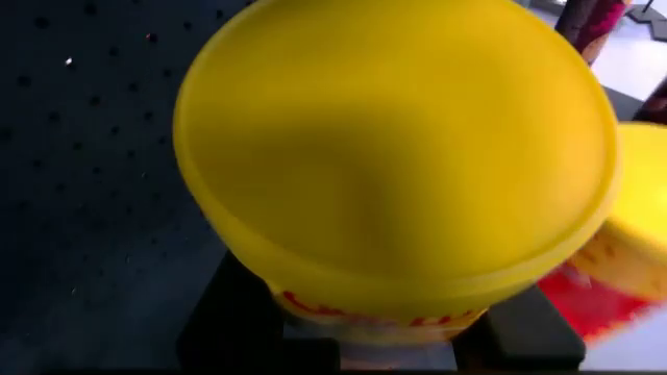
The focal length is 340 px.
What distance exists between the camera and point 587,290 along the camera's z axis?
0.166 meters

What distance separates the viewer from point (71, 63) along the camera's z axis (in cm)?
22.8

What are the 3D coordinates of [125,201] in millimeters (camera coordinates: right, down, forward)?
(-191, 4, 300)

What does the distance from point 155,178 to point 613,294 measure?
0.335 meters

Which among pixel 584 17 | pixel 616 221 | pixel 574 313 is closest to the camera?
pixel 616 221

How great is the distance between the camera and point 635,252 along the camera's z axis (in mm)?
135

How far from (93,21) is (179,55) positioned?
0.189 feet

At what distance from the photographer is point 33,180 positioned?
248mm

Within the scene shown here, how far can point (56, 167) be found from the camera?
253 millimetres

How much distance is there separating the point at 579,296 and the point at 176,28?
1.029 ft

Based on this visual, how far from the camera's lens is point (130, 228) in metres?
0.316

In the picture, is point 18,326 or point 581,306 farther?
point 18,326

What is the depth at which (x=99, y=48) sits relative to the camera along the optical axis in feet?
0.764

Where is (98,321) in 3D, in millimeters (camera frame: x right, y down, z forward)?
(-227, 118, 316)

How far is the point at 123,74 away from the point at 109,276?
0.195m

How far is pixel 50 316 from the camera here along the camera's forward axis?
30.4cm

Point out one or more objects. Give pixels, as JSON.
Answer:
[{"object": "yellow lid", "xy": [396, 156]}]
